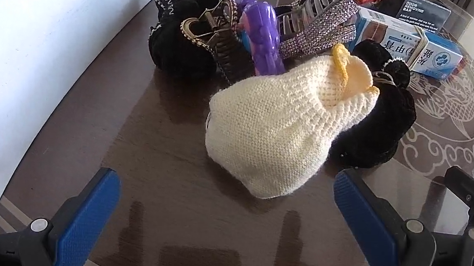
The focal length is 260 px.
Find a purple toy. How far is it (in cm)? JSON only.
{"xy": [257, 20], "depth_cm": 12.4}
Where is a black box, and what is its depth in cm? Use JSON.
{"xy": [412, 8], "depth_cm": 21.0}
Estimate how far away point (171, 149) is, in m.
0.146
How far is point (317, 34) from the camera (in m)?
0.149
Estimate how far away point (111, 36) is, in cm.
19.5
